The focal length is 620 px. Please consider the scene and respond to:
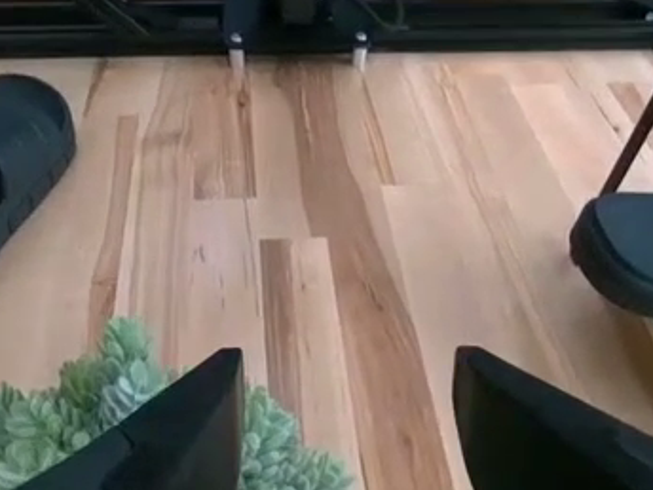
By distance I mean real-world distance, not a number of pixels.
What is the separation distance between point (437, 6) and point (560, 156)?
211 millimetres

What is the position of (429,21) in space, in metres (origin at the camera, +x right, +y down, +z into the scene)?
(0.095, -0.205, 0.579)

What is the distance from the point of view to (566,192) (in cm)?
45.4

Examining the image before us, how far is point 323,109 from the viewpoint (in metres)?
0.502

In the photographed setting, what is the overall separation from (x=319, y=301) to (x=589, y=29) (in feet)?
1.329

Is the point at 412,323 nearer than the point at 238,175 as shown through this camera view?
Yes

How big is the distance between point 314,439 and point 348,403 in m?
0.028

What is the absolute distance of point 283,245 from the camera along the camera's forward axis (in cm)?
40.0

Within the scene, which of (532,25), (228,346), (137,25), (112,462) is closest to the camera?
(112,462)

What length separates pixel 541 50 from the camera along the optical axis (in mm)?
584

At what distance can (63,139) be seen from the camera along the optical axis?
16.45 inches

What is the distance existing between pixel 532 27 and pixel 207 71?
30.3 centimetres

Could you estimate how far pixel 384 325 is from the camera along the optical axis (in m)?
0.362

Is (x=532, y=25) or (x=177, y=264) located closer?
(x=177, y=264)

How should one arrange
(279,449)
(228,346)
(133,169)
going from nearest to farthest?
(279,449) → (228,346) → (133,169)

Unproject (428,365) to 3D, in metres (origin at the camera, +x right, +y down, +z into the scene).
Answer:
(0.057, 0.068, 0.346)

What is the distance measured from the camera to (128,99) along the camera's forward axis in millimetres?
493

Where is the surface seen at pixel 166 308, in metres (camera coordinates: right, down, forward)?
(-0.095, 0.038, 0.359)

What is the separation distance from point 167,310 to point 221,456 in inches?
11.20

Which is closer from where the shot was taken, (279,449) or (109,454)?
(109,454)

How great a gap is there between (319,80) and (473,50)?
0.153m

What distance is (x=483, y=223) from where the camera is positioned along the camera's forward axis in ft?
1.399

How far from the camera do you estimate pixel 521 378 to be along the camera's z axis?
0.091m
